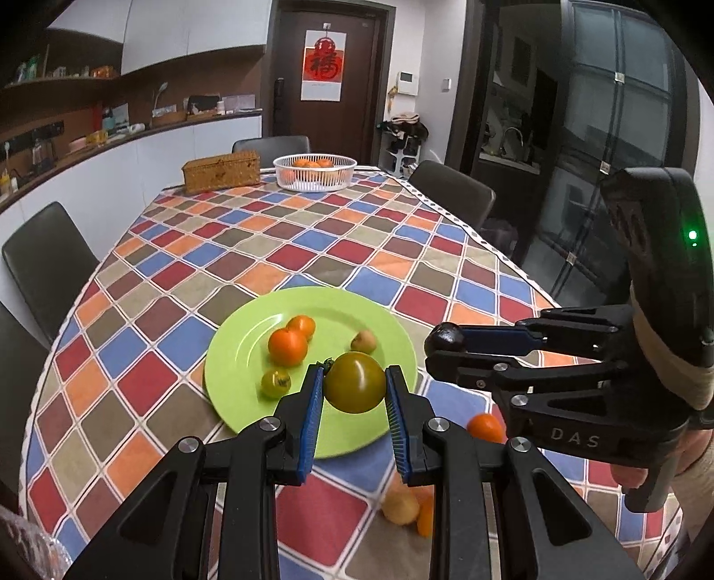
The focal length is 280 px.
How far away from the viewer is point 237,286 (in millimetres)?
376

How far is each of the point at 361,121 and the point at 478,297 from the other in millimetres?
2269

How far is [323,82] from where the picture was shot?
1.788 m

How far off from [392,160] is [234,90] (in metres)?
1.382

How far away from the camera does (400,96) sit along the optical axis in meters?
1.877

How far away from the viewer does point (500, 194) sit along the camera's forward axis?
2.059 meters

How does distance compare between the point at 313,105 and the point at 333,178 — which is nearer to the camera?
the point at 333,178

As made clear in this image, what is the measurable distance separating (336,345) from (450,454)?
0.246m

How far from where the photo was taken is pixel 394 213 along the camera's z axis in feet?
2.194

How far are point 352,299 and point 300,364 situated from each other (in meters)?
0.112

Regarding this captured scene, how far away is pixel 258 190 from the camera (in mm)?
753

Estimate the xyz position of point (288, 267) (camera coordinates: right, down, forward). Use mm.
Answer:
(-110, -37, 429)

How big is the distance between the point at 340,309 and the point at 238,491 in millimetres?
291

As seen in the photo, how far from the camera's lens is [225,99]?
144.7 cm

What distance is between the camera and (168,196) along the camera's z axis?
0.733 meters

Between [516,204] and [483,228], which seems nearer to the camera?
[483,228]

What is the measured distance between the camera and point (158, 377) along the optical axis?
9.42 inches

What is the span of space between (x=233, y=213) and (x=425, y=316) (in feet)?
1.662

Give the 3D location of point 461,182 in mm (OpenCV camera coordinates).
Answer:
(299, -311, 708)

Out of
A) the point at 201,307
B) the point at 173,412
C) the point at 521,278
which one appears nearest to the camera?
the point at 173,412

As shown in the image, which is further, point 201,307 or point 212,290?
point 212,290

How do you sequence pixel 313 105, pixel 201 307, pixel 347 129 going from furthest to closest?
pixel 347 129 > pixel 313 105 > pixel 201 307

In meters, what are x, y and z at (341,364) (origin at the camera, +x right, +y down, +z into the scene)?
(-0.007, 0.032, 0.113)
